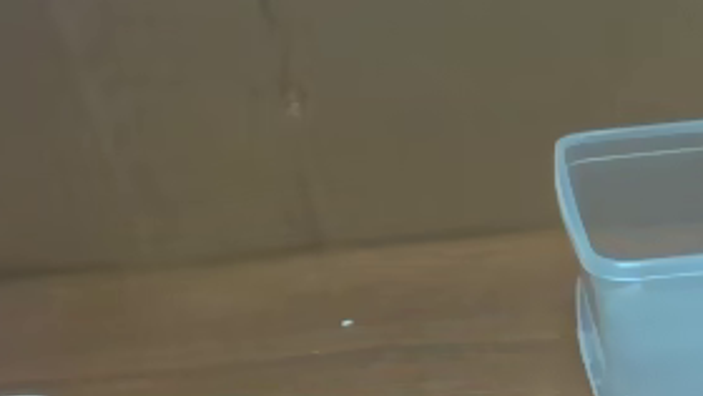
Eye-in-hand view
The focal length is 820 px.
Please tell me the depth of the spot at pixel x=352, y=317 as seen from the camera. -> 55.2cm
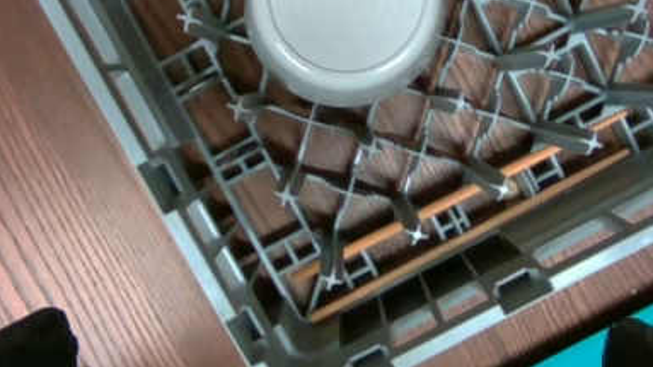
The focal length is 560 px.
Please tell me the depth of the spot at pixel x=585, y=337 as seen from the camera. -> 40.8cm
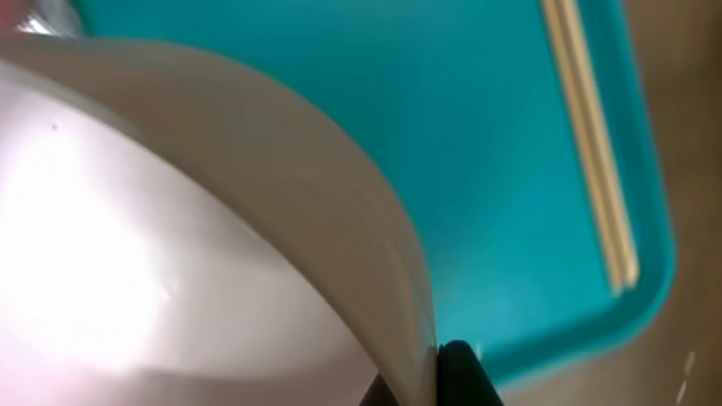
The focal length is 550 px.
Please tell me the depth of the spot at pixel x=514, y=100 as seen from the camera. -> 27.0cm
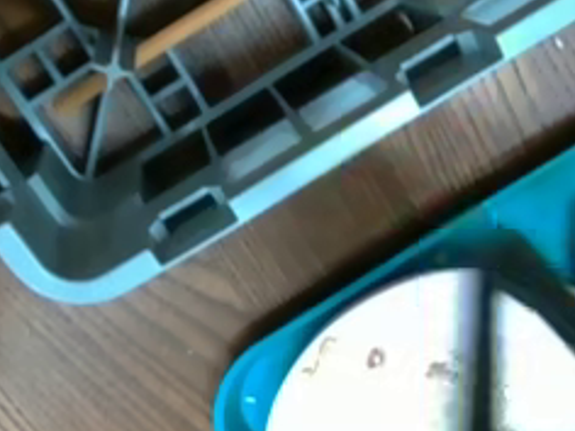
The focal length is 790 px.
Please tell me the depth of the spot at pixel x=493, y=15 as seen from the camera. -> 26.3cm
